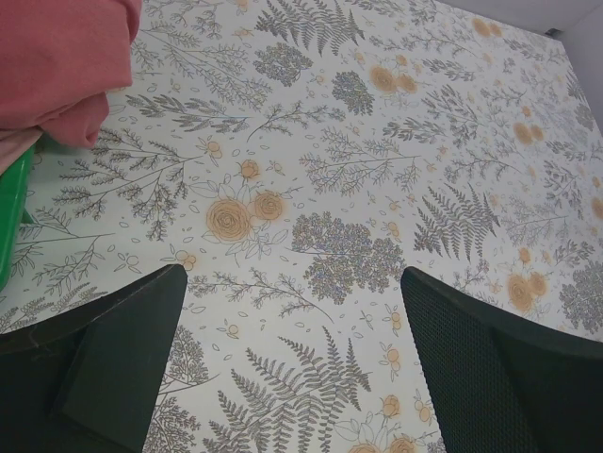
From the hand's current position, the cloth @ x=63, y=47 is to the left.
Projected onto the approach axis, the distance from the fingertips to the cloth @ x=63, y=47 comes to 12 cm.
